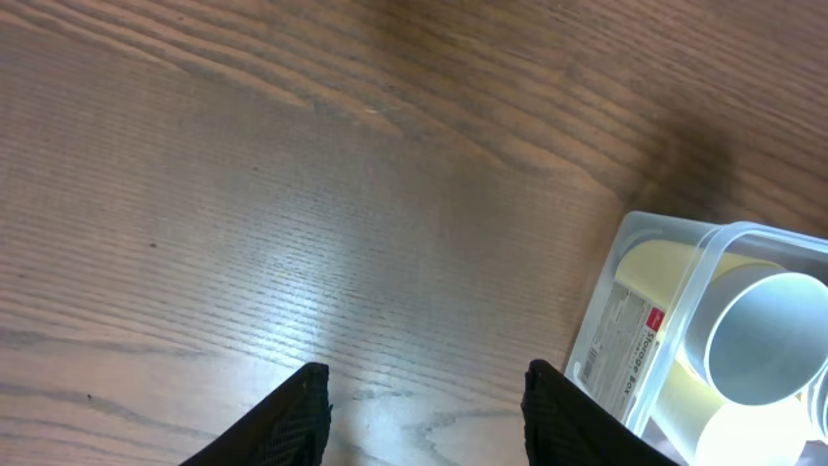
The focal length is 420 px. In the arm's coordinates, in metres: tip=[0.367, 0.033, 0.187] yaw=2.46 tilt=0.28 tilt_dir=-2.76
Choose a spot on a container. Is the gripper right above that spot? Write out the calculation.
Container: at (625, 350)
Going straight down, the gripper lands at: (376, 221)
Error right in the picture: about 0.146 m
Error up in the picture: about -0.068 m
Picture right, in the arm's axes = (cos(yaw), sin(yaw)) = (cos(2.46), sin(2.46)) = (-0.777, 0.630)
Picture up, in the arm's axes = (-sin(yaw), cos(yaw)) = (-0.630, -0.777)
Move = error right * picture right + error up * picture up = 0.146 * (-0.777, 0.630) + (-0.068) * (-0.630, -0.777) = (-0.071, 0.145) m
Goal = tip + move = (0.367, 0.033) + (-0.071, 0.145) = (0.296, 0.178) m
Distance to move = sqrt((-0.071)^2 + 0.145^2) = 0.161 m
Lined up (within 0.02 m)? 0.161 >= 0.02, so no
